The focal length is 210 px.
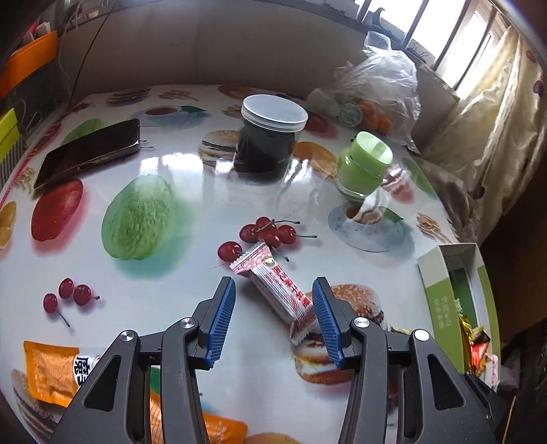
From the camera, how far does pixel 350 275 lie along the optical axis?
17.6cm

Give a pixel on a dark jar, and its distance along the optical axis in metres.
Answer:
(270, 136), 0.195 metres

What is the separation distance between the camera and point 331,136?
304 millimetres

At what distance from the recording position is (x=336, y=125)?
33.4 cm

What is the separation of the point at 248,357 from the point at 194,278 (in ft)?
0.223

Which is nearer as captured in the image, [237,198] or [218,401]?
[218,401]

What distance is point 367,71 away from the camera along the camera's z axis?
0.830ft

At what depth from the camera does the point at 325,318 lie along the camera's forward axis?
8.9cm

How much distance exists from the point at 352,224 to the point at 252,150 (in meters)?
0.130

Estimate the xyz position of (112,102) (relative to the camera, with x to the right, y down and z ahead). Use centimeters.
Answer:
(-28.5, -22.8, 24.2)

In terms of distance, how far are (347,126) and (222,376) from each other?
0.411m

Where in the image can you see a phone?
[89,153]

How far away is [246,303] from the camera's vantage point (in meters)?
0.143

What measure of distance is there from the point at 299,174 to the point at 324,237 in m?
0.081

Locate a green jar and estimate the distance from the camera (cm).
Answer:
[362,164], 19.6 cm

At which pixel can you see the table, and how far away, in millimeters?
(177, 259), 147 millimeters

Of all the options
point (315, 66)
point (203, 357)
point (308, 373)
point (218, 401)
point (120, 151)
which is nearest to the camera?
point (203, 357)

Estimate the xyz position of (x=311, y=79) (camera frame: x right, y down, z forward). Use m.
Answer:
(0.085, -0.323, 0.361)

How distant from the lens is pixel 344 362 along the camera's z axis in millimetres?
63

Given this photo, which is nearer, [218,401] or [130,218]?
[218,401]

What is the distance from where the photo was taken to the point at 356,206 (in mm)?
226
